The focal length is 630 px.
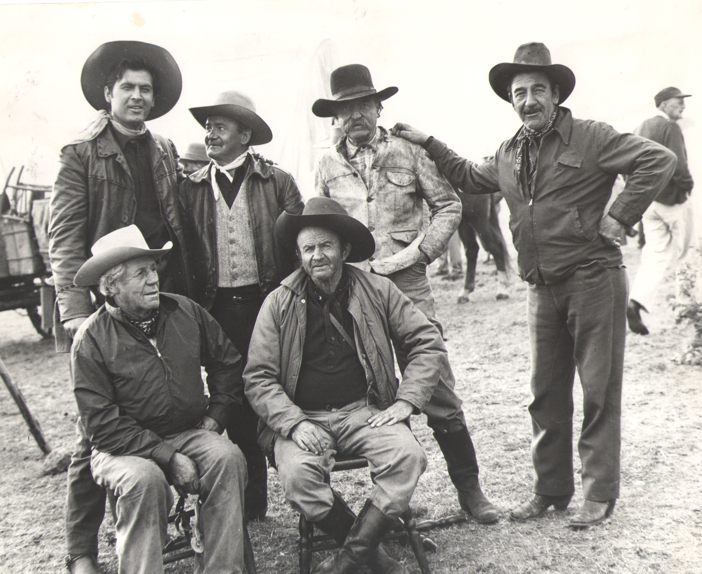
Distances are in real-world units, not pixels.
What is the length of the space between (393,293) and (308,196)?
1.32 m

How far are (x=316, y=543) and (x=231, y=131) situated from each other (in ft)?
7.15

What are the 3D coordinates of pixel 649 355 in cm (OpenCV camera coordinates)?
(278, 63, 588)

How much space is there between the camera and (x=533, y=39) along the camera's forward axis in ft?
12.8

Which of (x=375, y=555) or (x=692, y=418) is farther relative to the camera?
(x=692, y=418)

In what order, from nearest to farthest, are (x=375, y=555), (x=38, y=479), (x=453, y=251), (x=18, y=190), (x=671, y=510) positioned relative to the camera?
(x=375, y=555) → (x=671, y=510) → (x=38, y=479) → (x=18, y=190) → (x=453, y=251)

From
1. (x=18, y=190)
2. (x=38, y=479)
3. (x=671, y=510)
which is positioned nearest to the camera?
(x=671, y=510)

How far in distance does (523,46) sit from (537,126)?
396mm

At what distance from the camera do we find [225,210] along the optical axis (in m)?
3.37

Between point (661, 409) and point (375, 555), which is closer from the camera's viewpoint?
point (375, 555)

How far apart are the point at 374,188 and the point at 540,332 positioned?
3.82ft

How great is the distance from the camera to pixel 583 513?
314cm

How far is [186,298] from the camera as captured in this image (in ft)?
9.95

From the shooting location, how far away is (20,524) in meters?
3.58

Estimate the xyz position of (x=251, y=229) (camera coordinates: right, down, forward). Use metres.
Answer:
(-0.53, -0.31, 3.36)

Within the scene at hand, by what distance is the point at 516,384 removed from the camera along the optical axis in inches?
215

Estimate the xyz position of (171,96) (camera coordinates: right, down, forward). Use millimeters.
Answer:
(-981, -1044, 3451)

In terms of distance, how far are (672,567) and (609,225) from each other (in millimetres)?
1553

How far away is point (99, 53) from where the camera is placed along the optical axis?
3.19 m

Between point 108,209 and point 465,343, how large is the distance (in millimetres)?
4490

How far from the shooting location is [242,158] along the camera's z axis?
339 cm

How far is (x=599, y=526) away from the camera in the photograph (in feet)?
10.2

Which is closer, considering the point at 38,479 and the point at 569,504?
the point at 569,504
